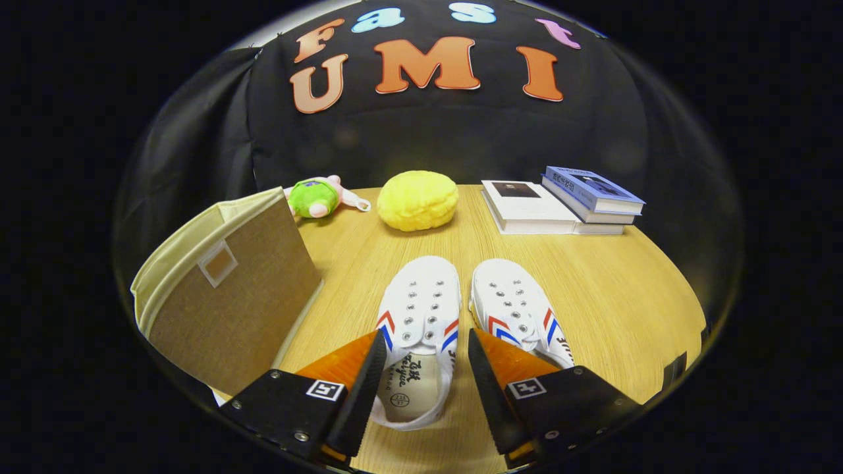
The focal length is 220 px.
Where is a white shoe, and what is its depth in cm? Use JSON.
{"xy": [508, 301], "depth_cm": 19.7}
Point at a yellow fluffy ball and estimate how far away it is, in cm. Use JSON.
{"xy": [417, 199], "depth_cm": 36.2}
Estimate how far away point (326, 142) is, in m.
0.70
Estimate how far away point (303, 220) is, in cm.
54.5
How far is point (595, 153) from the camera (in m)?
0.56
